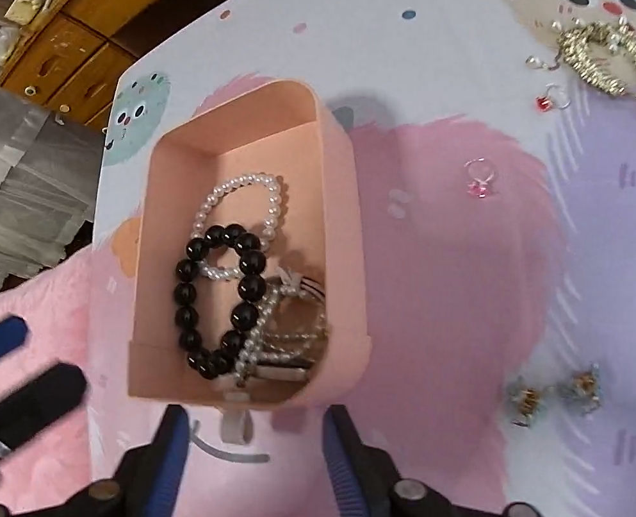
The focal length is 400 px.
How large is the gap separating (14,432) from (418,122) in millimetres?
237

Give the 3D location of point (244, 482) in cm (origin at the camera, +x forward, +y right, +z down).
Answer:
(20.3, -4.1, 13.3)

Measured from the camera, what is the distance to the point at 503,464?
0.487ft

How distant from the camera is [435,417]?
0.169 meters

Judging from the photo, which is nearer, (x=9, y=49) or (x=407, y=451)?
(x=407, y=451)

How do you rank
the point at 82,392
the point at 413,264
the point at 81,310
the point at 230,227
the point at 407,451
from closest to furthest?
the point at 82,392 → the point at 407,451 → the point at 413,264 → the point at 230,227 → the point at 81,310

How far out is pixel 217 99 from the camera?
30.1 centimetres

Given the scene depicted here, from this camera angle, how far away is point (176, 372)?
0.230 metres

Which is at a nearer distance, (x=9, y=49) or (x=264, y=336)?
(x=264, y=336)

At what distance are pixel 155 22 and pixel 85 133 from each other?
0.524 meters

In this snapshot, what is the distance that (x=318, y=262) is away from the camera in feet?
0.713

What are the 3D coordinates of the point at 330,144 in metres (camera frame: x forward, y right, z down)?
(0.191, 0.008, -0.057)

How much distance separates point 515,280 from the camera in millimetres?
170

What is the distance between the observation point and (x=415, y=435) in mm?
171

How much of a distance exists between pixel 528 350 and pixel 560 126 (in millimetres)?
119

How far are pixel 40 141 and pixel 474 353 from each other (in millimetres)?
1285

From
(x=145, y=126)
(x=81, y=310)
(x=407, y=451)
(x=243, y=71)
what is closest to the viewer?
(x=407, y=451)

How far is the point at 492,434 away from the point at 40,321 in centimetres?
74.3

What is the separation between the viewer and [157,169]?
0.246 meters

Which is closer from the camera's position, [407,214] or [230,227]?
[407,214]

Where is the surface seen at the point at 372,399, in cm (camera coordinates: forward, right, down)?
(18.5, 2.9, 6.9)

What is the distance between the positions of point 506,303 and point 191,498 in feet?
0.743

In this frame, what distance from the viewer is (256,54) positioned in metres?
0.295
